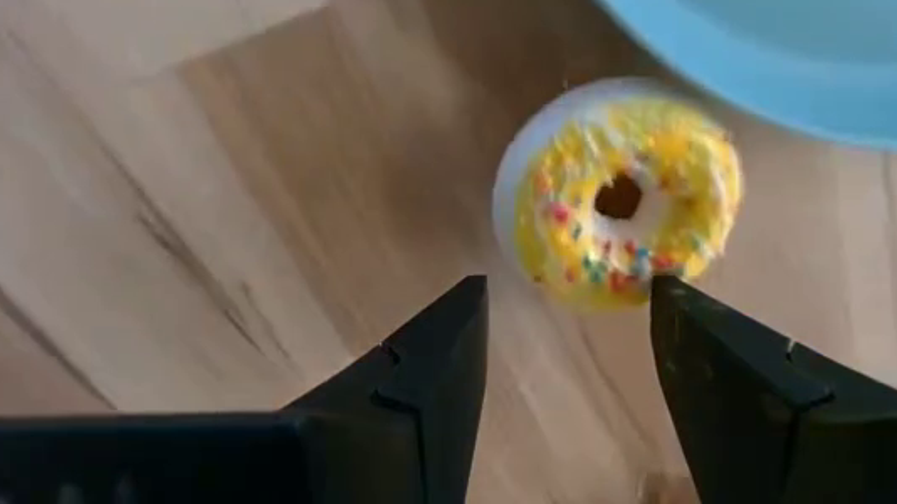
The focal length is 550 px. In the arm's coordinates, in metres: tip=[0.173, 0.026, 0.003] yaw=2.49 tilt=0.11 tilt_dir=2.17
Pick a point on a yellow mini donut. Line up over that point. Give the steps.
Yellow mini donut: at (620, 205)
Where the gripper would land: (575, 296)
Error right in the picture ~ 0.009 m
Error up in the picture ~ 0.017 m
Picture right, in the arm's axes = (cos(yaw), sin(yaw)) = (cos(2.49), sin(2.49)) = (-0.795, 0.606)
Picture up, in the arm's axes = (-sin(yaw), cos(yaw)) = (-0.606, -0.795)
Move = error right * picture right + error up * picture up = 0.009 * (-0.795, 0.606) + 0.017 * (-0.606, -0.795) = (-0.017, -0.008) m
New position = tip + move = (0.173, 0.026) + (-0.017, -0.008) = (0.156, 0.018) m
Length of the move = sqrt((-0.017)**2 + (-0.008)**2) = 0.019 m
Already lined up (within 0.02 m)? 0.019 < 0.02, so yes
